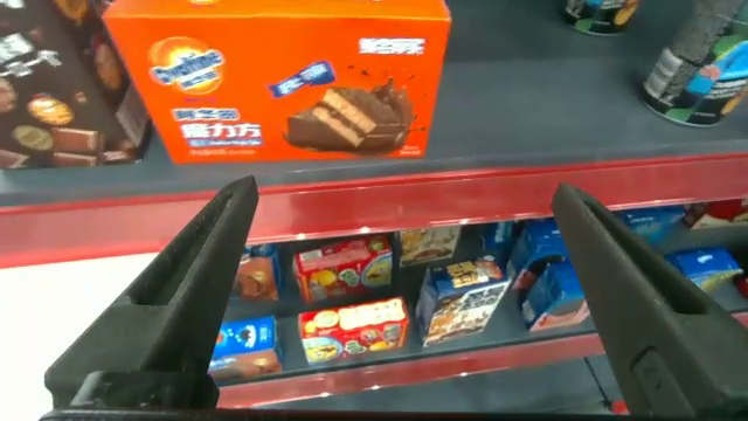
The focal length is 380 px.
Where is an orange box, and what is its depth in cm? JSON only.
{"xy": [275, 76], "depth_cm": 19.8}
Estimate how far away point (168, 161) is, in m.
0.233
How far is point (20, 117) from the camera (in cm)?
19.5
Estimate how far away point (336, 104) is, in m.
0.212
